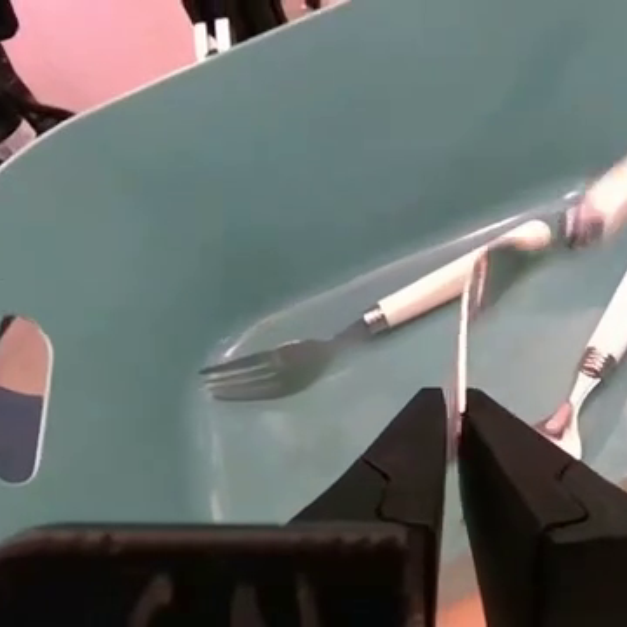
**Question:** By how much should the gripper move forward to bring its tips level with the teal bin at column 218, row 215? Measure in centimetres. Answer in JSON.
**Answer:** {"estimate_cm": 13.5}

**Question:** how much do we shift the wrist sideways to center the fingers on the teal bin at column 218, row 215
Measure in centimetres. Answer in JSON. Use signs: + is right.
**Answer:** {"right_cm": -8.3}

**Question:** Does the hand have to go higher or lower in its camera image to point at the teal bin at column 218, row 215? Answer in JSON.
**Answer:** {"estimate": "up"}

